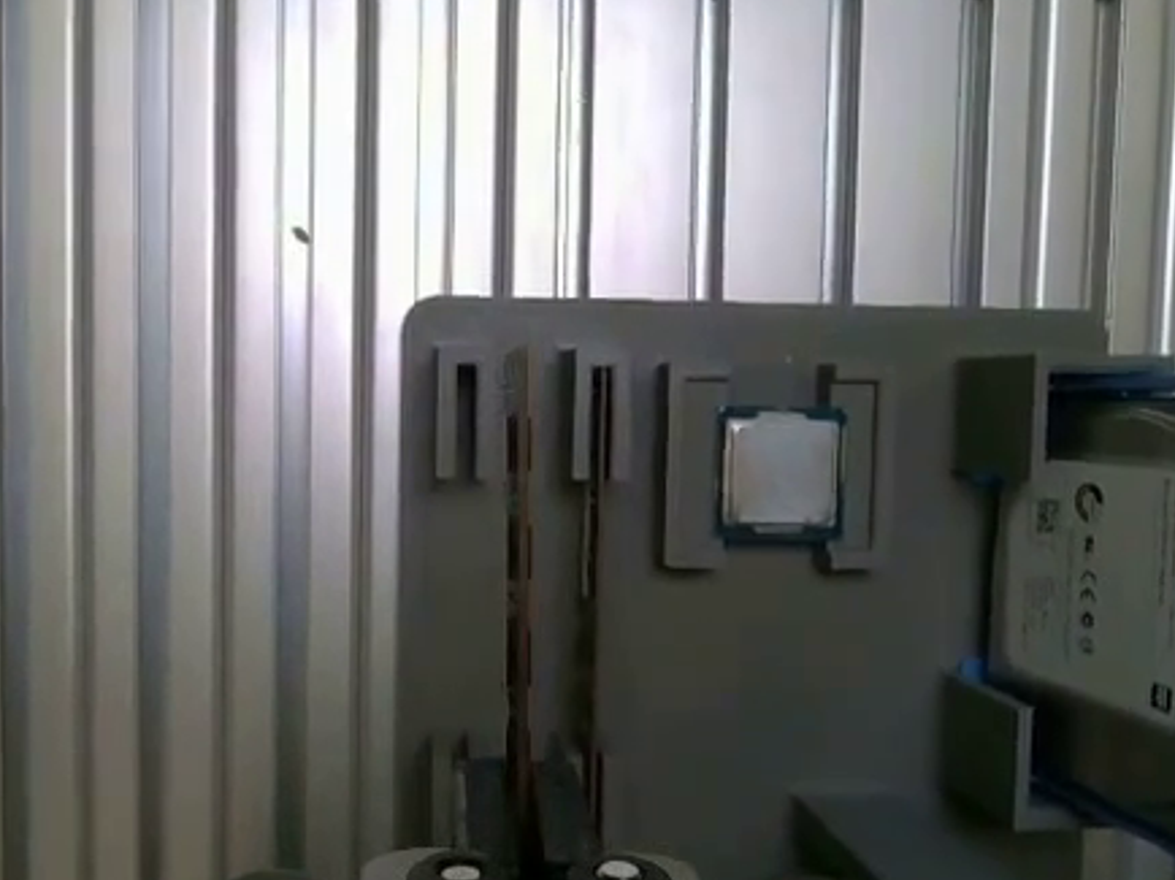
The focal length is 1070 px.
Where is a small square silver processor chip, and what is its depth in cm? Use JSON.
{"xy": [781, 456], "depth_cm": 29.3}
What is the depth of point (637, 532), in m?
0.304
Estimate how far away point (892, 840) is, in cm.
28.3
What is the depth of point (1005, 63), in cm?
31.0
